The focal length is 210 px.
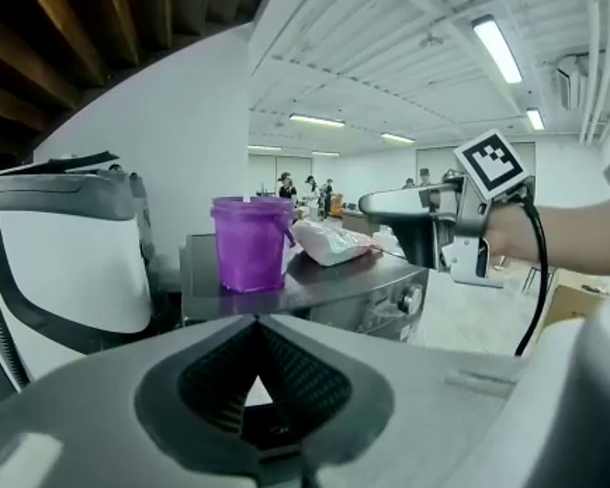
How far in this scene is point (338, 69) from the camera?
90.06 inches

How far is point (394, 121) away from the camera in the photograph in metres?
4.247

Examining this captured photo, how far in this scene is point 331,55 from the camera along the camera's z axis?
77.34 inches

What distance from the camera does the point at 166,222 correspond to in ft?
4.524

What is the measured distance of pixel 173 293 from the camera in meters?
1.589

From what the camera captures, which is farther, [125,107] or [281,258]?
[125,107]

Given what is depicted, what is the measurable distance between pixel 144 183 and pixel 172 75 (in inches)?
34.35

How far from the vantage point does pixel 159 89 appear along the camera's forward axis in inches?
40.98

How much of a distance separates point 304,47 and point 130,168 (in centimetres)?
220.7

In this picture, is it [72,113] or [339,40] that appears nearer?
[72,113]

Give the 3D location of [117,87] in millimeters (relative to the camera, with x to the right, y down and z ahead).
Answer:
(-1266, -1082, 853)

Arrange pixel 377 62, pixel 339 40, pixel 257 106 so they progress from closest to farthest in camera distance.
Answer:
pixel 339 40, pixel 377 62, pixel 257 106

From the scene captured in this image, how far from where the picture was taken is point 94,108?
81.1 cm

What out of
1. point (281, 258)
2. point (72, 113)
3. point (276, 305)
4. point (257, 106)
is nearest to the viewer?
point (276, 305)

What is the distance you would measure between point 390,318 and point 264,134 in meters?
4.768

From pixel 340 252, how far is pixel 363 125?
502.8cm

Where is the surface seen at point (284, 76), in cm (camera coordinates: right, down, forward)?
(-17.3, -230.0, 240.0)

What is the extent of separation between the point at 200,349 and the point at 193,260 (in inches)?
18.72

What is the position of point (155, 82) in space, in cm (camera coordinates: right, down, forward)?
(-103.5, -116.9, 100.3)

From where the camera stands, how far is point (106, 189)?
321 millimetres

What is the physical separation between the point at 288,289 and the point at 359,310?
143mm

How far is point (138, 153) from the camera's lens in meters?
1.108

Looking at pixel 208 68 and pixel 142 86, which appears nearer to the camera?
pixel 142 86
